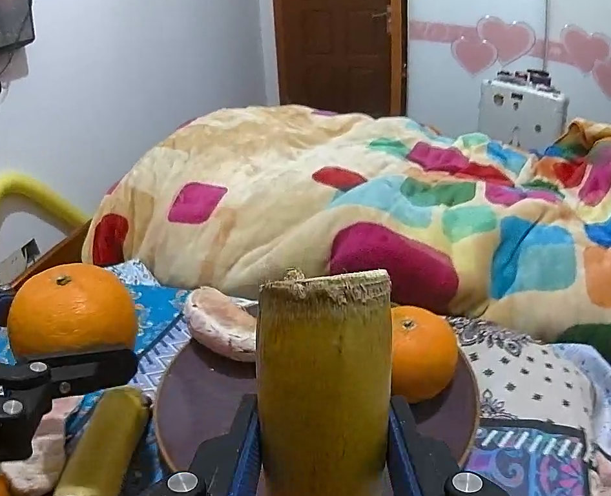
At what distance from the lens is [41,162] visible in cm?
117.5

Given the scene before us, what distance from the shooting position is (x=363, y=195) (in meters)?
0.519

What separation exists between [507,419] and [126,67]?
180.5cm

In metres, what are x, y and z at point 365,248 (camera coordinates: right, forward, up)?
(0.066, 0.438, -0.001)

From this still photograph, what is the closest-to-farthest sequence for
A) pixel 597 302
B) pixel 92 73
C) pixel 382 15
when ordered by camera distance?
1. pixel 597 302
2. pixel 92 73
3. pixel 382 15

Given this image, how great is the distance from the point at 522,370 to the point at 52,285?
28.1cm

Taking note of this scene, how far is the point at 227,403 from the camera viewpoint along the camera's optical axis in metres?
0.232

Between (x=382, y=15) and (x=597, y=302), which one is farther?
(x=382, y=15)

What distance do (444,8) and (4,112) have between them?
186.5 centimetres

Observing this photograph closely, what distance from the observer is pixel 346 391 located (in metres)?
0.089

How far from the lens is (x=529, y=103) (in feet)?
4.404

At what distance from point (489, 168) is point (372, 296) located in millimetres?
854

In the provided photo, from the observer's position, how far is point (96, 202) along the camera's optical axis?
146.2 cm

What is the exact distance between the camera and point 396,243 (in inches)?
17.20

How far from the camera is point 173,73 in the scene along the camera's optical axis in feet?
5.879

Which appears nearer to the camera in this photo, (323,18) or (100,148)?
(100,148)

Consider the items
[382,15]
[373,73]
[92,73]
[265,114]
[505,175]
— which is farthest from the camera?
[373,73]

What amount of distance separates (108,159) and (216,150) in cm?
102.6

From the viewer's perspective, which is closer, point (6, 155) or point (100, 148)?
point (6, 155)

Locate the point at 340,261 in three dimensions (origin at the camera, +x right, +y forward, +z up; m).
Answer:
(0.039, 0.457, -0.016)

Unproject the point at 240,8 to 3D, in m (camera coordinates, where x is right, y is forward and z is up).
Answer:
(-0.419, 2.217, 1.559)

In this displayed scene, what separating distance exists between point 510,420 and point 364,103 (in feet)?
8.421

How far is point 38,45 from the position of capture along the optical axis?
3.426 feet
